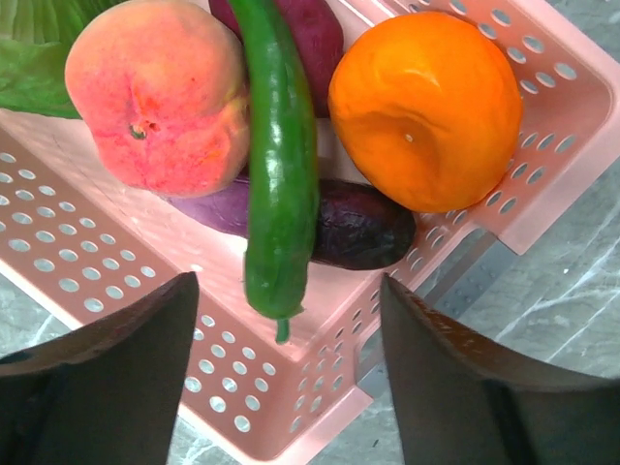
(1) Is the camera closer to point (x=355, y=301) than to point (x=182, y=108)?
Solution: nope
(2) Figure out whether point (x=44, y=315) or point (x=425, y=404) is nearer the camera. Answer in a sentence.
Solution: Point (x=425, y=404) is nearer.
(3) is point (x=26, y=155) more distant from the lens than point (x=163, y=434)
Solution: yep
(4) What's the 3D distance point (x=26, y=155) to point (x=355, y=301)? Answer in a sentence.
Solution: They're about 21.5 centimetres apart.
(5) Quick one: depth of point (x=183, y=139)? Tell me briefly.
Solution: Estimated at 15.6 centimetres.
